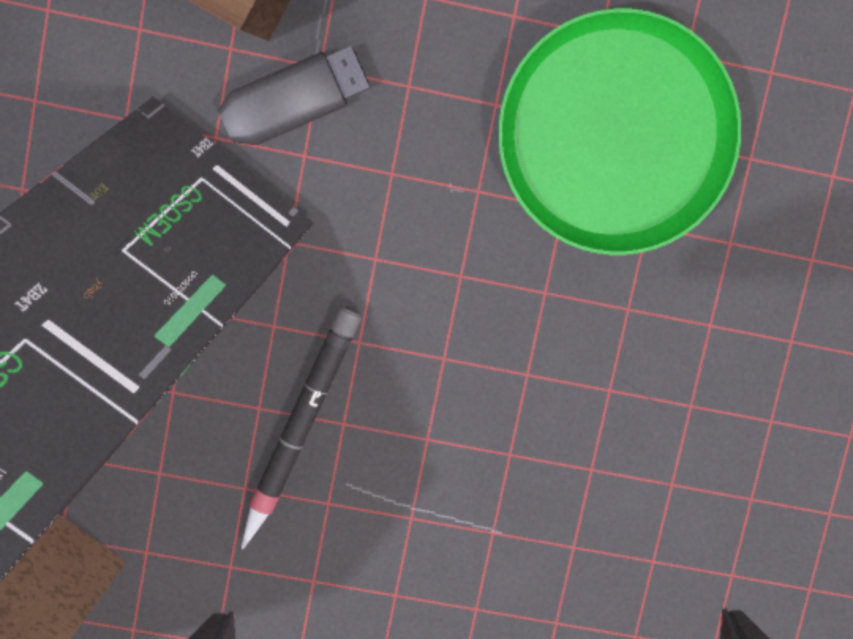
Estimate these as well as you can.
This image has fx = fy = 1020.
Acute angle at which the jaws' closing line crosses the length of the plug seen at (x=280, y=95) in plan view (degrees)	24
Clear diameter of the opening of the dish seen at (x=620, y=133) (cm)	7.6
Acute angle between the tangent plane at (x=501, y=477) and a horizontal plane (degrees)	0
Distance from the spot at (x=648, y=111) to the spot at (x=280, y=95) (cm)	11.8
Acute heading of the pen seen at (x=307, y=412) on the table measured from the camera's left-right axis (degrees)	65
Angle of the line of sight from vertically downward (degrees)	12
